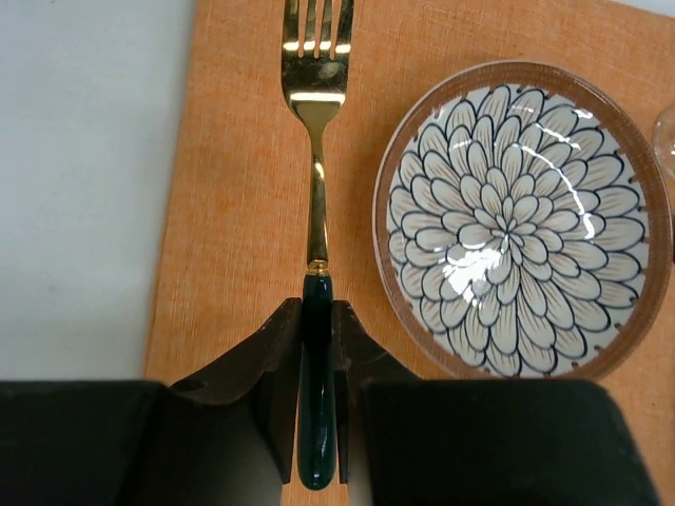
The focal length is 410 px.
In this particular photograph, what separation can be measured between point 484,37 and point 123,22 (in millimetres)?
227

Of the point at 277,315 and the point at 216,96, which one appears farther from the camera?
the point at 216,96

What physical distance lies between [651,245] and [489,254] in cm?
10.9

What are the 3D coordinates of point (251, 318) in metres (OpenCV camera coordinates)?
(-0.051, 0.034, 0.236)

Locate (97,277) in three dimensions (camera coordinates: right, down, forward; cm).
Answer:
(-13.8, 1.1, 23.2)

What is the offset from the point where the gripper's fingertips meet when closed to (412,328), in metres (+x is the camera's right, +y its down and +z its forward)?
(0.046, 0.022, 0.081)

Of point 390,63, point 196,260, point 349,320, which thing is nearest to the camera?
point 349,320

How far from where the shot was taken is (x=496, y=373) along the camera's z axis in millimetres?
247

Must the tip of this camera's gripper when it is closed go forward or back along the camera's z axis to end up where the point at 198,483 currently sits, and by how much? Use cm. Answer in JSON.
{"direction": "back", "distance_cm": 10.5}

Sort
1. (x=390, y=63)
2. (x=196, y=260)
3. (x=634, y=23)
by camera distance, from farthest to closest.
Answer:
(x=634, y=23), (x=390, y=63), (x=196, y=260)

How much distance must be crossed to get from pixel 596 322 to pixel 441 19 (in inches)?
8.81

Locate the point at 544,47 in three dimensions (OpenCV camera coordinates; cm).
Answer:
(14.3, -14.7, 28.5)

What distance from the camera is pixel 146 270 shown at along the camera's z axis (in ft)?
0.780

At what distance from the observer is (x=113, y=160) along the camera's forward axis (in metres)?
0.237

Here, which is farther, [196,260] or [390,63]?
[390,63]

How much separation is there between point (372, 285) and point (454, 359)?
65 mm

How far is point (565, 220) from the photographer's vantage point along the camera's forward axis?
283 mm

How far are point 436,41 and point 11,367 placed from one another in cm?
31.6

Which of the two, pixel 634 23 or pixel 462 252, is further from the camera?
pixel 634 23

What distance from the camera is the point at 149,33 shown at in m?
0.244

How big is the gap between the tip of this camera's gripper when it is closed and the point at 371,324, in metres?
0.113

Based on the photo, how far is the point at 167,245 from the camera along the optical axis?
8.68 inches

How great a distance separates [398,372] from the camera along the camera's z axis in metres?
0.084

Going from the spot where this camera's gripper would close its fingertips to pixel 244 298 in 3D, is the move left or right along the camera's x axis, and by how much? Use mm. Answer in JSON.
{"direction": "left", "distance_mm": 49}

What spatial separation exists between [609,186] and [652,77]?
0.104 metres

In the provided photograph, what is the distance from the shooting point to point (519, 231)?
0.902 ft

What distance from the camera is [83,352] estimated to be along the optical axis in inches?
9.01
